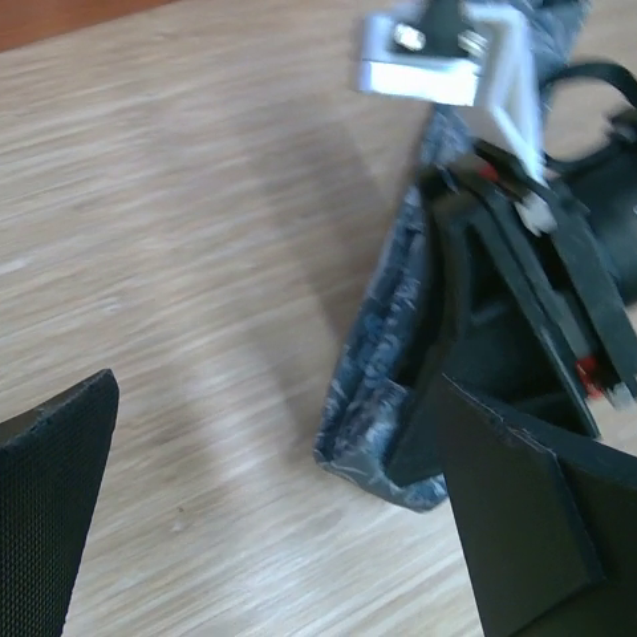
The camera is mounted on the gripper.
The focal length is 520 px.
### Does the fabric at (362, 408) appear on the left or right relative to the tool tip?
right

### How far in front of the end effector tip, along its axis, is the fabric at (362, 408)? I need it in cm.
3.7

